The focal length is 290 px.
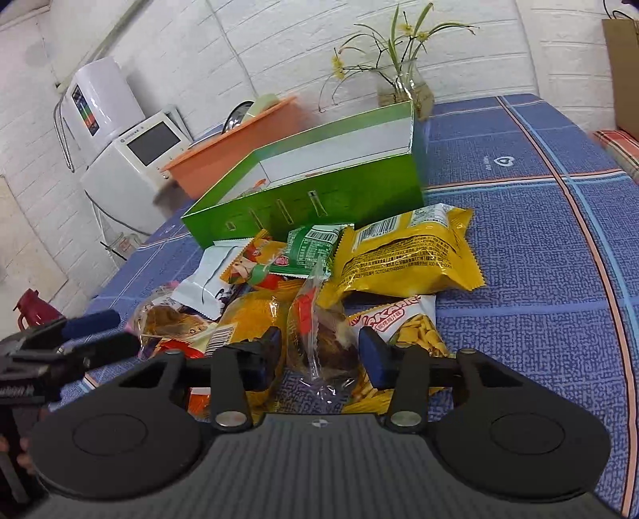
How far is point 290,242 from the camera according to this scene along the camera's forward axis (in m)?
0.242

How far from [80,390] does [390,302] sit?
396 millimetres

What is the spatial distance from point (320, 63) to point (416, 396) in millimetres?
702

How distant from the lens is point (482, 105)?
1.513 feet

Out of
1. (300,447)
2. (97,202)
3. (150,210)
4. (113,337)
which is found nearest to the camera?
(300,447)

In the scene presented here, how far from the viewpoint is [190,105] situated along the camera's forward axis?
0.756 metres

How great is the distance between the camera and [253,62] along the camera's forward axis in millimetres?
615

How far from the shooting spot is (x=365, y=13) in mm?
460

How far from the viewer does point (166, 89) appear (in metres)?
0.734

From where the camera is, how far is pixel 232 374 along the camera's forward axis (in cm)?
7.4

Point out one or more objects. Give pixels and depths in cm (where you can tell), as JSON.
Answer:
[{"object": "big yellow packet", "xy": [411, 251], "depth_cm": 17.3}, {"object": "blue checked cloth", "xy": [539, 224], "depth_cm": 19.1}, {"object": "green box", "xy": [320, 199], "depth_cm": 26.2}, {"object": "clear-wrapped pastry", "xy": [320, 339]}]

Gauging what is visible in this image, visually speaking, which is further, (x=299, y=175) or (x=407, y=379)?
(x=299, y=175)

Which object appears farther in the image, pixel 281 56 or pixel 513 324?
pixel 281 56

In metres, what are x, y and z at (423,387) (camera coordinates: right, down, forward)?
(0.026, 0.033, 0.068)

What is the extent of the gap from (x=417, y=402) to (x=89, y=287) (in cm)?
127.1

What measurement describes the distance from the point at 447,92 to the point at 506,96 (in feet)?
0.439

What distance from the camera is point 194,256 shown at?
1.337 feet

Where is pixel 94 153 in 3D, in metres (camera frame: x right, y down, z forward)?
(-0.748, -0.348, 0.724)
